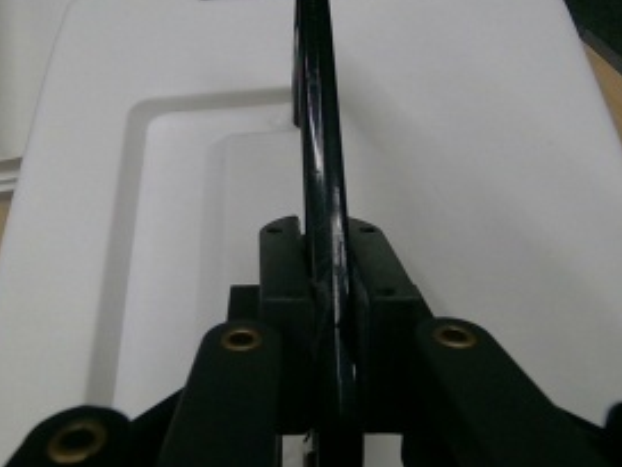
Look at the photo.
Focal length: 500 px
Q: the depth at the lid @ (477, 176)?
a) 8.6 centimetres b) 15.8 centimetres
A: b
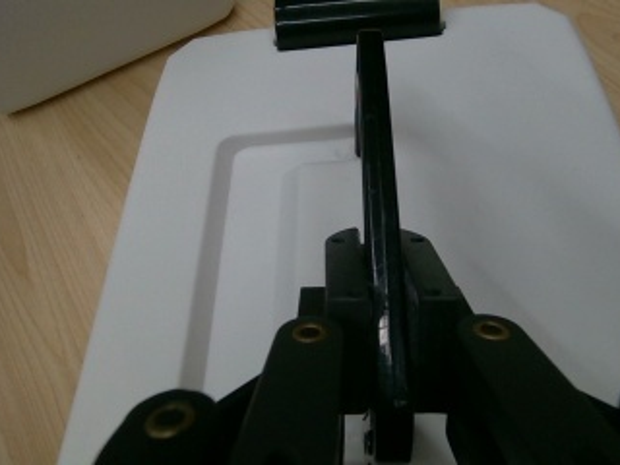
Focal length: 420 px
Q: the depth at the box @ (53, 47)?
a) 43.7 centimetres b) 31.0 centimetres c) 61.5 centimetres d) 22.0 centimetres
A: d
